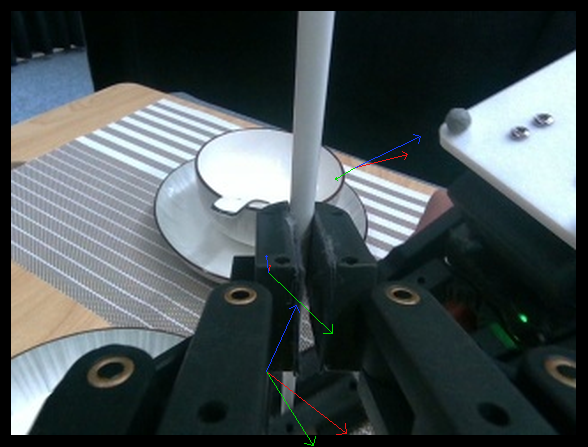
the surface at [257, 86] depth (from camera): 1.415 meters
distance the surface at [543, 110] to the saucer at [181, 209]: 0.270 meters
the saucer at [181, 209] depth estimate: 0.324 meters
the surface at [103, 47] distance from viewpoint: 1.259 meters
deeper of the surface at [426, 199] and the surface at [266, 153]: The surface at [426, 199]
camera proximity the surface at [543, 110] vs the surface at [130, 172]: The surface at [543, 110]
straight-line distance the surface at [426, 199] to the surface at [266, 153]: 0.192 meters
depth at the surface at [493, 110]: 0.117 meters
